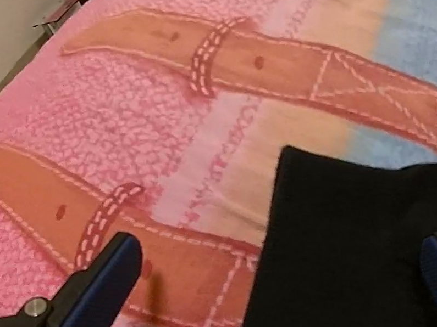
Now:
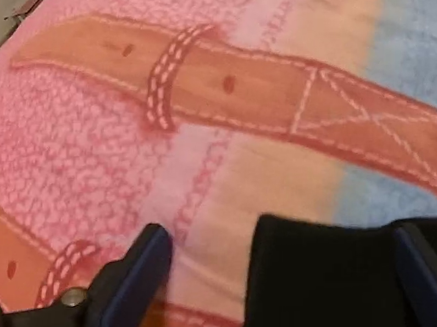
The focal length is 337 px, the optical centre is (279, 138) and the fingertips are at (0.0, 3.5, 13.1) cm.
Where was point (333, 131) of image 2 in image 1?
[344, 99]
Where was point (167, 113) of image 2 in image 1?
[208, 84]
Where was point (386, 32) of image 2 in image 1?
[390, 24]
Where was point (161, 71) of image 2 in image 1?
[203, 52]
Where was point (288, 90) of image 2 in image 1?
[308, 67]
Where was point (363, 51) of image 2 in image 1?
[370, 39]
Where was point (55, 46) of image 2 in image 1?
[106, 35]
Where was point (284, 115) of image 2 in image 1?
[304, 86]
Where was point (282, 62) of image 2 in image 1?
[303, 47]
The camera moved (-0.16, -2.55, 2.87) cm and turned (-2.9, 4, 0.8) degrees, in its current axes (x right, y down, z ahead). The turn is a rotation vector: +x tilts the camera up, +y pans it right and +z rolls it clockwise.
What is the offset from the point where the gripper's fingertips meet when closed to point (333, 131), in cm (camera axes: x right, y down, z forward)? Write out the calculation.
Same point in image 1: (344, 99)
Lens distortion: small
Corrected for the turn = (344, 99) rotated by (2.9, -4, -0.8) degrees = (320, 81)
Parallax in y = 81 - 131 = -50 px
Pixels from centre = 81 - 138 = -57 px
Depth = (focal length * move down - pixels from centre * move ahead) / parallax = (337 * (-2.55) - (-57) * 2.87) / (-50) = (-859.35 - (-163.59)) / (-50) = -695.76 / (-50) = 13.9 cm
Right of the camera = (x - centre x) * depth / focal length = (333 - 279) * 13.9 / 337 = 2.2 cm
Down from the camera = (y - centre y) * depth / focal length = (131 - 138) * 13.9 / 337 = -0.3 cm
Offset = (right, down, depth) - fingertips = (2.2, -0.3, 13.9) - (0.0, 3.5, 13.1) = (2.2, -3.8, 0.8) cm
Is that point where the fingertips would close? no
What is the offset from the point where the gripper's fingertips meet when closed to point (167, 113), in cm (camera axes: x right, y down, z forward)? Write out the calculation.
Same point in image 1: (208, 84)
Lens distortion: small
Corrected for the turn = (208, 84) rotated by (2.9, -4, -0.8) degrees = (181, 66)
Parallax in y = 66 - 113 = -47 px
Pixels from centre = 66 - 138 = -72 px
Depth = (focal length * move down - pixels from centre * move ahead) / parallax = (337 * (-2.55) - (-72) * 2.87) / (-47) = (-859.35 - (-206.64)) / (-47) = -652.71 / (-47) = 13.9 cm
Right of the camera ~ -4.8 cm
Down from the camera ~ -1.1 cm
Offset = (right, down, depth) - fingertips = (-4.8, -1.1, 13.9) - (0.0, 3.5, 13.1) = (-4.8, -4.6, 0.8) cm
Is that point where the fingertips would close? no
